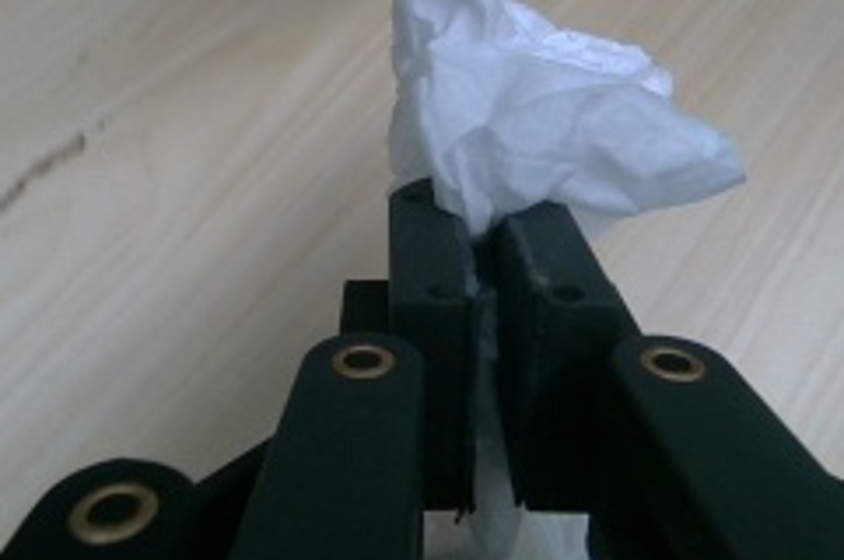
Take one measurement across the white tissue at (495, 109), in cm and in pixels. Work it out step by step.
Physical size ≈ 4.8 cm
Edges: (394, 57), (674, 202)
Size in pixels = √((674 - 394)² + (202 - 57)²) = 315 px
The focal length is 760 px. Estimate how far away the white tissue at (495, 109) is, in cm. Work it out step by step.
Depth = focal length · physical size / size in pixels = 760 · 4.8 / 315 = 11.6 cm
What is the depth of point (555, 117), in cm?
10.7
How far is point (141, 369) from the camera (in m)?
0.198
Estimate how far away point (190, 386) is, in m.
0.197
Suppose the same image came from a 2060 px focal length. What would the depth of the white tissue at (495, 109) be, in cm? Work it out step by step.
Depth = focal length · physical size / size in pixels = 2060 · 4.8 / 315 = 31.4 cm
